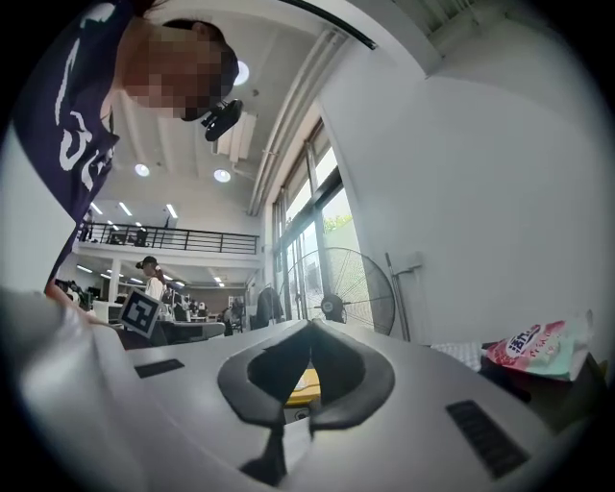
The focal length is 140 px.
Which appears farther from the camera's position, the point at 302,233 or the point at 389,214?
the point at 302,233

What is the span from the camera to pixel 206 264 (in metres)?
4.40

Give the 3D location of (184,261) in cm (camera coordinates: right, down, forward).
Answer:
(-432.7, 49.1, 407.4)

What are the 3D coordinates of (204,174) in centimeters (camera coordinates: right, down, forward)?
(-402.9, -278.8, 448.5)

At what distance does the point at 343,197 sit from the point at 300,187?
1754mm

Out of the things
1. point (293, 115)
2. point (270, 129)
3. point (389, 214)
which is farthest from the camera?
point (270, 129)

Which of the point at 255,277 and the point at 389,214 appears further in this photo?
the point at 255,277

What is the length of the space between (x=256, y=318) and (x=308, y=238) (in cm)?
276.3

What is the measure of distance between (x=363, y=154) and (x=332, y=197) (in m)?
1.00

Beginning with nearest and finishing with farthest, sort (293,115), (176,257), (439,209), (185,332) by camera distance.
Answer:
(185,332) → (439,209) → (293,115) → (176,257)

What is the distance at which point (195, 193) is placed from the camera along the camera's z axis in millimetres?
4665

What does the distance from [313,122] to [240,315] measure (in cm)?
605.1

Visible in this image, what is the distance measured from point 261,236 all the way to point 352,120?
4515mm

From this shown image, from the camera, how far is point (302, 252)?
9.519 ft

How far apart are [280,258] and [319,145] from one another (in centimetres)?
308.3

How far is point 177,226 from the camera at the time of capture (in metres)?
4.23

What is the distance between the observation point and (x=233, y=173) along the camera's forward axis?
14.948 feet

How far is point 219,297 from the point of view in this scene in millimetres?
5099

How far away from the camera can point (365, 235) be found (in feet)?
3.61

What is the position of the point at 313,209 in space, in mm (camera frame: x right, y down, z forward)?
(63, -646, 2452)

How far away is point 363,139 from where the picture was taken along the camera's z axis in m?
1.17

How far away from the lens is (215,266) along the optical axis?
4557 mm

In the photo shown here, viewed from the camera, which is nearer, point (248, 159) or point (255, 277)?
point (248, 159)
